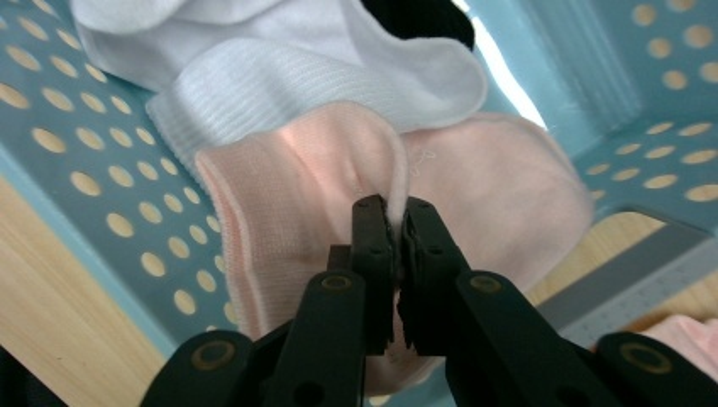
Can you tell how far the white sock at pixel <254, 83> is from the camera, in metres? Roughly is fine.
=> 0.15
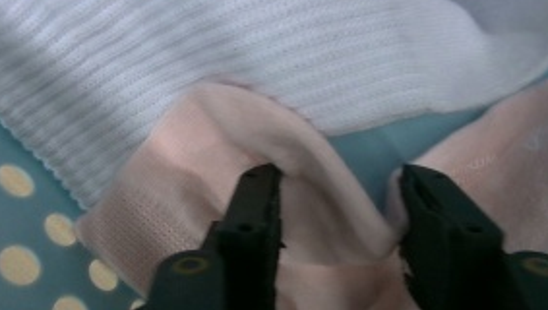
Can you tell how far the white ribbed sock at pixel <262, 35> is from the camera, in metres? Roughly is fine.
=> 0.09
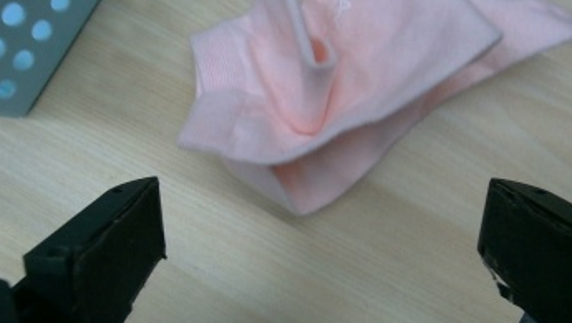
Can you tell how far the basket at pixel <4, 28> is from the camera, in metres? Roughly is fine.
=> 0.14
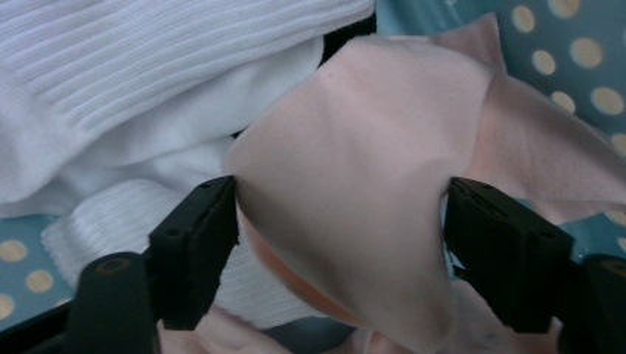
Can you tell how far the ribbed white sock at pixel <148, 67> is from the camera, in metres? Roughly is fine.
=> 0.09
